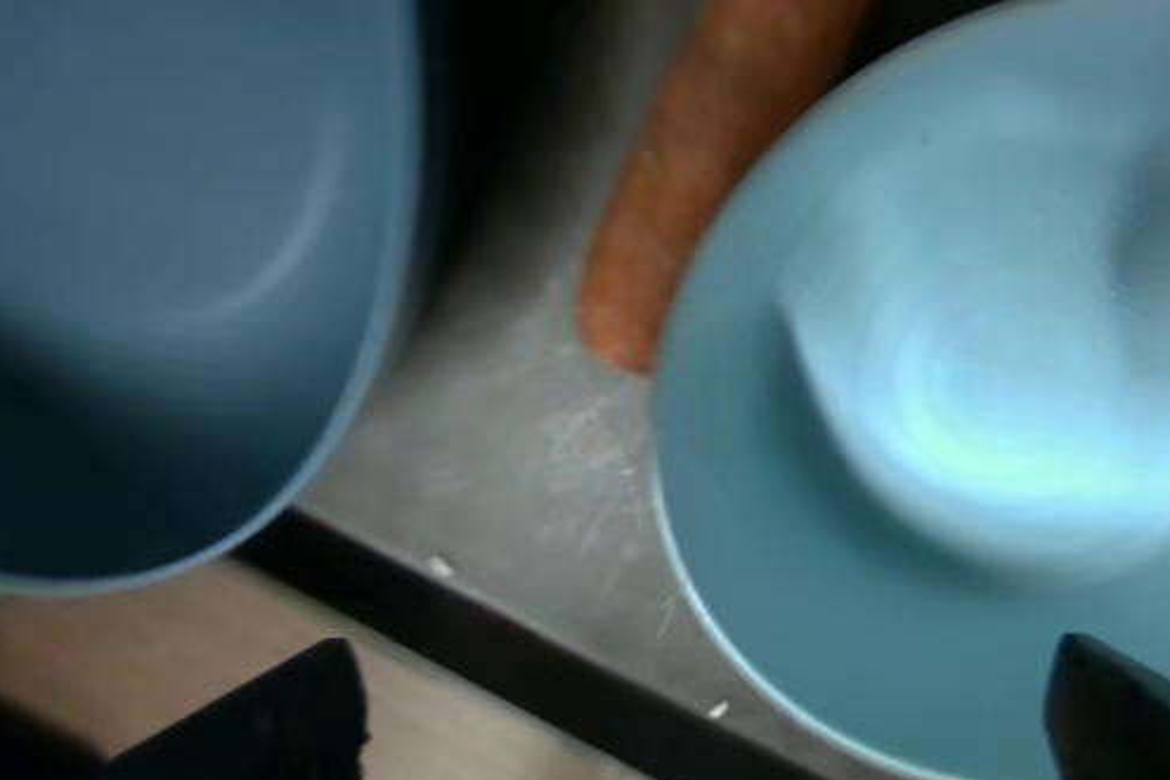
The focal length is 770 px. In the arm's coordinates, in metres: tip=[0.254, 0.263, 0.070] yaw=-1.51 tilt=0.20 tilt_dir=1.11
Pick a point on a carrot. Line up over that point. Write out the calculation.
Carrot: pixel (759, 60)
Where the gripper would land: (728, 547)
Gap right in the image ≈ 0.001 m
Gap up in the image ≈ 0.078 m
Image right, in the arm's axes = (cos(yaw), sin(yaw)) = (cos(-1.51), sin(-1.51)) = (0.061, -0.998)
Image up, in the arm's axes = (-sin(yaw), cos(yaw)) = (0.998, 0.061)
Move = gap right * image right + gap up * image up = 0.001 * (0.061, -0.998) + 0.078 * (0.998, 0.061) = (0.078, 0.004) m
Goal = tip + move = (0.254, 0.263) + (0.078, 0.004) = (0.332, 0.267) m
Distance to move = sqrt(0.078^2 + 0.004^2) = 0.078 m
Lined up before the move (within 0.02 m)? 0.078 >= 0.02, so no
